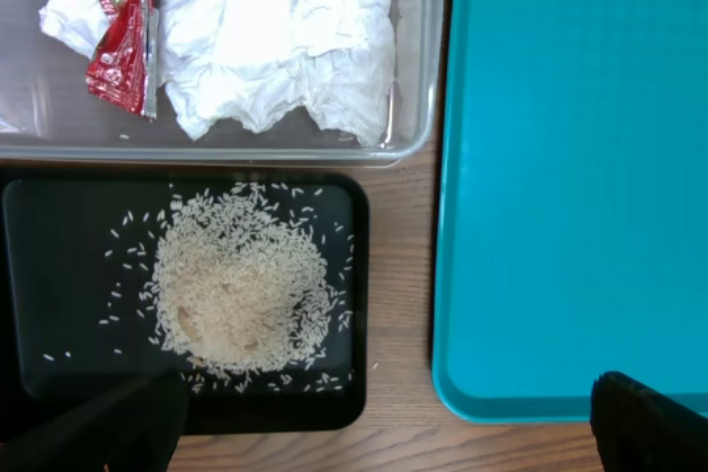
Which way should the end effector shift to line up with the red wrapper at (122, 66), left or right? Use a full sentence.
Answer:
For alignment with the red wrapper at (122, 66), the direction of travel is left.
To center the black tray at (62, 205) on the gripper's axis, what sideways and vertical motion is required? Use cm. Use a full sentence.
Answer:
The alignment correction needed for the black tray at (62, 205) in the gripper's frame is 23.6 cm to the left and 4.0 cm down.
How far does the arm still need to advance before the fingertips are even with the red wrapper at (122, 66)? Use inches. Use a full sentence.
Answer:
Looking down the gripper's axis, the fingertips are behind the red wrapper at (122, 66) by 7.8 in.
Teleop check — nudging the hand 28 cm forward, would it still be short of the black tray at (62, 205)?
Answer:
no
